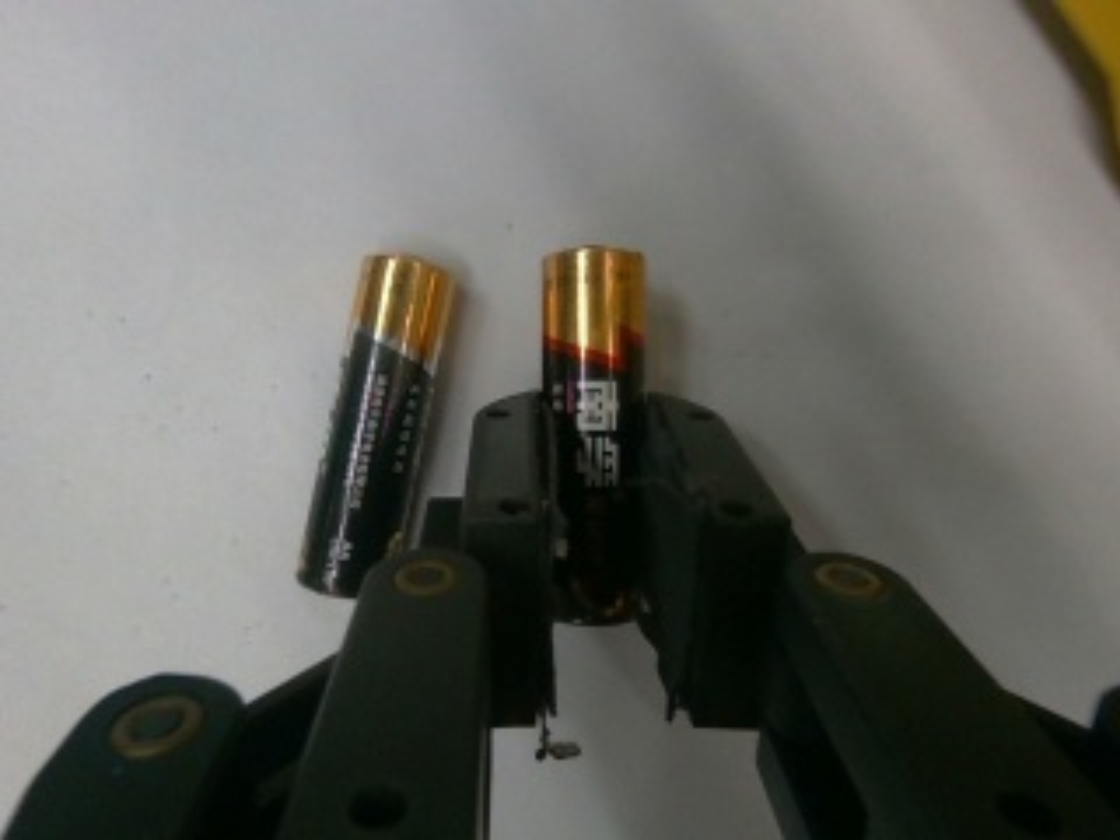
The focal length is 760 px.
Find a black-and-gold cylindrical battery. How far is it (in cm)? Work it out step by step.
Position in the image: (400, 306)
Opposite edges: (343, 593), (415, 258)
Size in pixels = sqrt((415 - 343)^2 + (593 - 258)^2) = 343 px
True size: about 4.9 cm
Depth = focal length * true size / size in pixels = 760 * 4.9 / 343 = 10.9 cm
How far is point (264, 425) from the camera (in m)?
0.119
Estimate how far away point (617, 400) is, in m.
0.087
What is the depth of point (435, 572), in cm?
7.1
